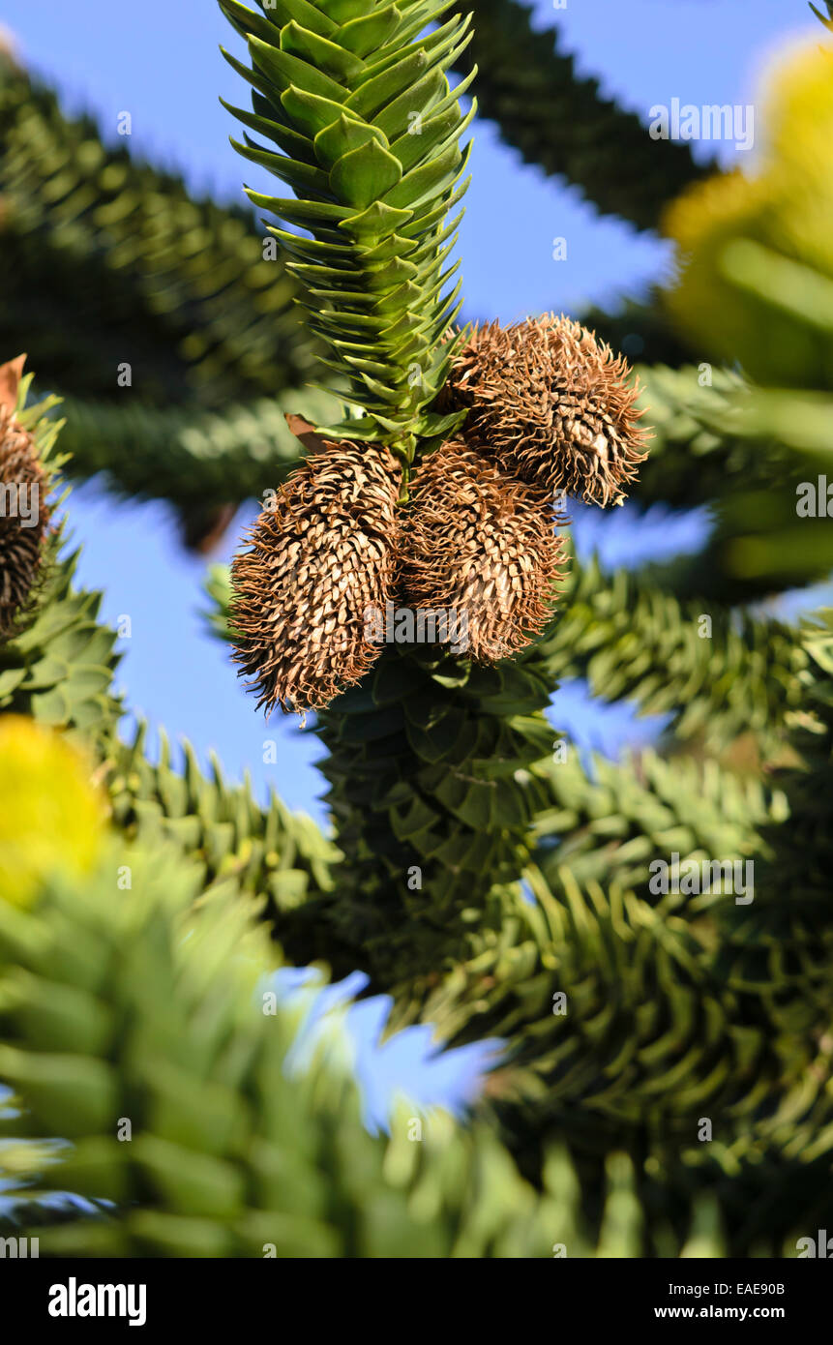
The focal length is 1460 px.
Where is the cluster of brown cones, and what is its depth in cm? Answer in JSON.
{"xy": [441, 523], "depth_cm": 50.6}
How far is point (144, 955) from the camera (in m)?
0.407
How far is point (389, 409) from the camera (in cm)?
53.9
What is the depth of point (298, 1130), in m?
0.417
